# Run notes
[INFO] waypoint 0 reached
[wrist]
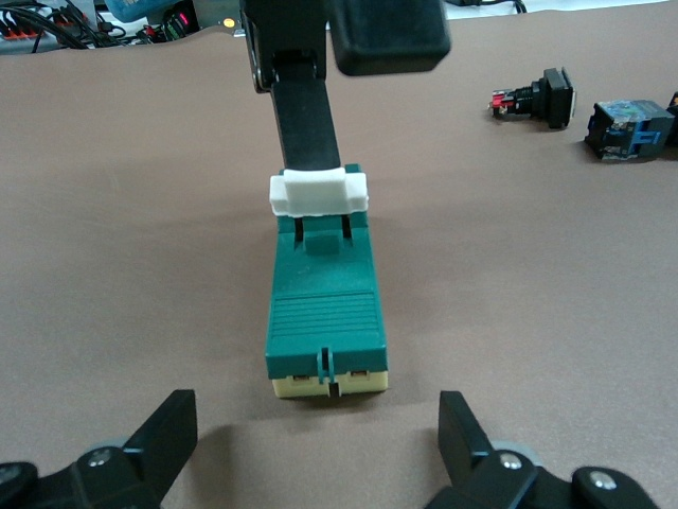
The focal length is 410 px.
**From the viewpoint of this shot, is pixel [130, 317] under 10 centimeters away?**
no

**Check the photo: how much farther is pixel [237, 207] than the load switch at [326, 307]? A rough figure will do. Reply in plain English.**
Looks like 11 centimeters.

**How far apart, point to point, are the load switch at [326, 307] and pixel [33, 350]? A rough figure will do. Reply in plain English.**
Best guess: 14 centimeters.

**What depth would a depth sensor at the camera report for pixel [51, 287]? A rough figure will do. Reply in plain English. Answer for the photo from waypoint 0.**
22 centimeters, roughly.

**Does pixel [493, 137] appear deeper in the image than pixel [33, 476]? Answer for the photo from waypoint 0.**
yes

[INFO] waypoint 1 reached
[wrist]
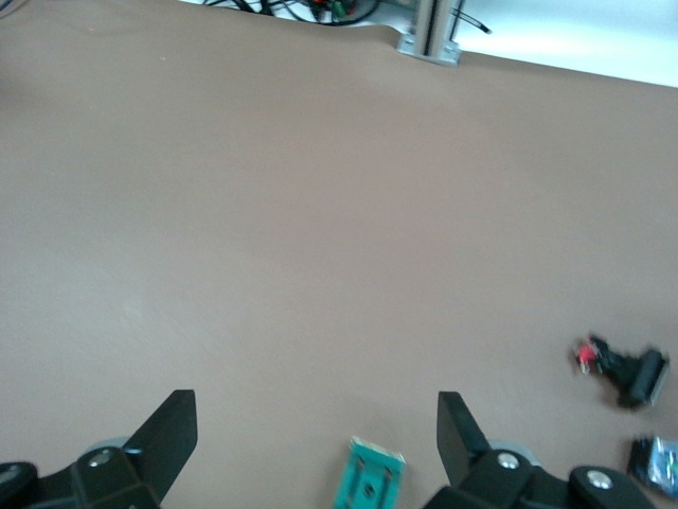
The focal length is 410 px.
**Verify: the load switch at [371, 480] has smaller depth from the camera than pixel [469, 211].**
yes

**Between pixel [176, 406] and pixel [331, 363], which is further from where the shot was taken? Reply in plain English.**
That would be pixel [331, 363].

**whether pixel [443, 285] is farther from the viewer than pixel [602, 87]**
no

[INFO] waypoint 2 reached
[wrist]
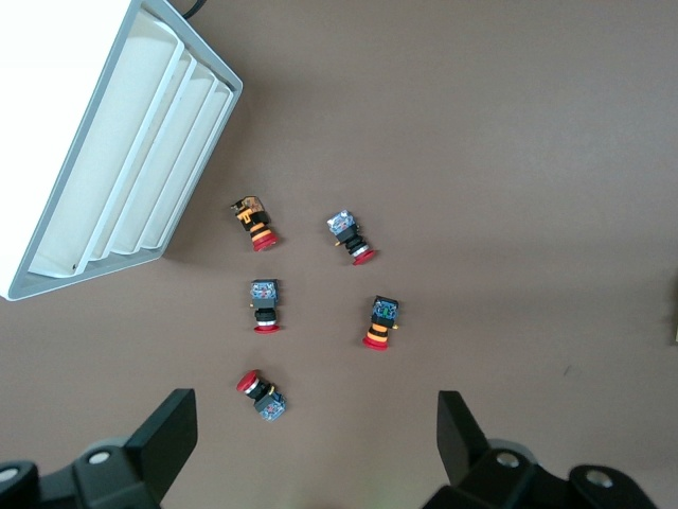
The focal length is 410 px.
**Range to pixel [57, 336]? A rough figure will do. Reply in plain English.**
I'd estimate 65 centimeters.

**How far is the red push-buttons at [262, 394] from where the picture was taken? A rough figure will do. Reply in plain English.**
Maybe 63 centimeters.

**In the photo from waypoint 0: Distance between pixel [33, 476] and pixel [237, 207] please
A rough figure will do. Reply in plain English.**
Roughly 19 centimeters in a straight line.

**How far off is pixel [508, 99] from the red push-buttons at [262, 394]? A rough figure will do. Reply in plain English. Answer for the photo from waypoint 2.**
Roughly 57 centimeters.

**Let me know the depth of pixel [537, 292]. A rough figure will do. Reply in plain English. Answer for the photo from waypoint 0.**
The depth is 20 centimeters.

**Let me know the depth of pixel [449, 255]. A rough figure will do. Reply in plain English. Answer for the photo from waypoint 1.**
It's 43 centimeters away.

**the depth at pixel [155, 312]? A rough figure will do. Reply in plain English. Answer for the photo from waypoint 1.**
Roughly 41 centimeters.

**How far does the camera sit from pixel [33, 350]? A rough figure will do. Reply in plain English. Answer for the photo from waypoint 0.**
18 centimeters, roughly.

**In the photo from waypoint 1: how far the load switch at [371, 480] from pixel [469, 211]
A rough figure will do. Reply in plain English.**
I'd say 29 centimeters.

